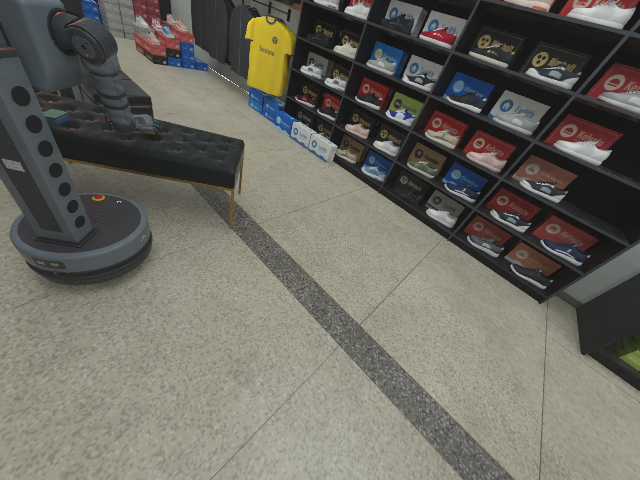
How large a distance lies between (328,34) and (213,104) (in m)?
1.67

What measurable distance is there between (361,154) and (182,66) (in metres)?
3.53

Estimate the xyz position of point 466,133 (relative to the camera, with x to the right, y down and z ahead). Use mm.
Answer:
(1349, -981, 2188)

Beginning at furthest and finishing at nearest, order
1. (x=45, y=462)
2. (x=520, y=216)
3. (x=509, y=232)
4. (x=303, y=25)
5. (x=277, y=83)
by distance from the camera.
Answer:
(x=277, y=83), (x=303, y=25), (x=509, y=232), (x=520, y=216), (x=45, y=462)

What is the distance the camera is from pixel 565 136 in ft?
5.57

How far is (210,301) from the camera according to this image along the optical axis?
46.34 inches

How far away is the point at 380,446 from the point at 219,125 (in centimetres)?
309.7

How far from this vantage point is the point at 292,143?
116.19 inches

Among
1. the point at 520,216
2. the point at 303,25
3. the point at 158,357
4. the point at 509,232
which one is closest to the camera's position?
the point at 158,357

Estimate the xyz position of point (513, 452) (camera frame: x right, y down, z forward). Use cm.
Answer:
(87.5, 96.1, 107.4)

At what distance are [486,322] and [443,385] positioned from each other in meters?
0.69

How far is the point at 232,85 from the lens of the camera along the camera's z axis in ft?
13.26

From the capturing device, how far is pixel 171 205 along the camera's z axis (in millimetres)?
1577

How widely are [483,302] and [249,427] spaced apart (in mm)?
1755

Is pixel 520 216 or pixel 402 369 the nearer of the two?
pixel 402 369

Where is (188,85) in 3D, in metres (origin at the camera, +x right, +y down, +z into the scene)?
(-1.880, -2.209, 3.397)

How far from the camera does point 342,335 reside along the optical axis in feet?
4.10

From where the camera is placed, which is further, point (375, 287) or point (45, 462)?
point (375, 287)

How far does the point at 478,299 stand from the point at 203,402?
187.0 centimetres

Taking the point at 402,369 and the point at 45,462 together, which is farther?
the point at 402,369

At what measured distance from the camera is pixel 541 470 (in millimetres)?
1053

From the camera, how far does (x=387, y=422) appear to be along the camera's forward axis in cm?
101.5

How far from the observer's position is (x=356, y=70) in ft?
7.91
